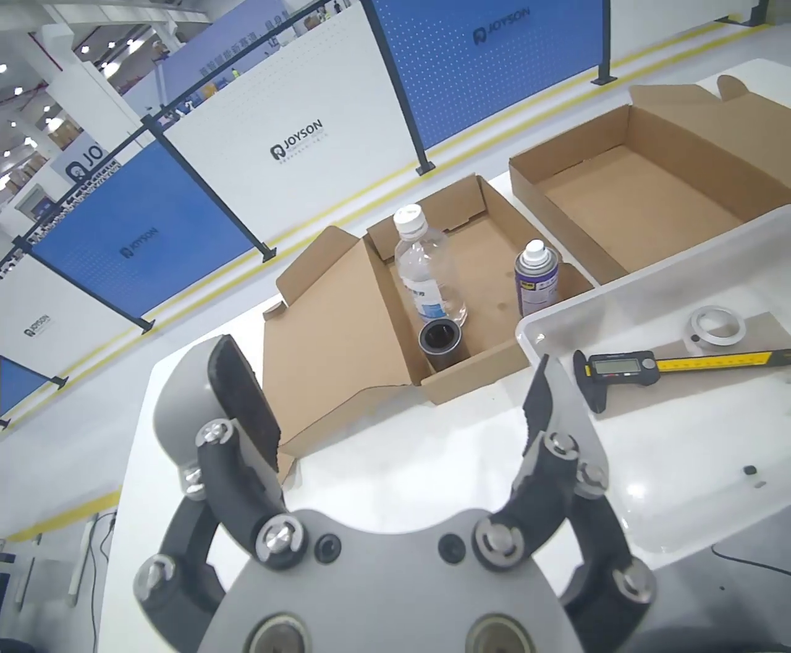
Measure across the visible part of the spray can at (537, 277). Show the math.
True size: about 4.3 cm
Edge pixels: (515, 277), (557, 277)
Size in pixels = 557 - 515 = 42 px
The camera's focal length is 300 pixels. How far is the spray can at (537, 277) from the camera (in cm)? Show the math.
Distance from the camera = focal length * true size / size in pixels = 300 * 4.3 / 42 = 30.7 cm
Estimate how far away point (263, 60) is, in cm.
164.6
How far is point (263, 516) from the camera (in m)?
0.069
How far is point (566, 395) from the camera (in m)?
0.100
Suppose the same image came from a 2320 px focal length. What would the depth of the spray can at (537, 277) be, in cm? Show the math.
Distance from the camera = focal length * true size / size in pixels = 2320 * 4.3 / 42 = 237.5 cm
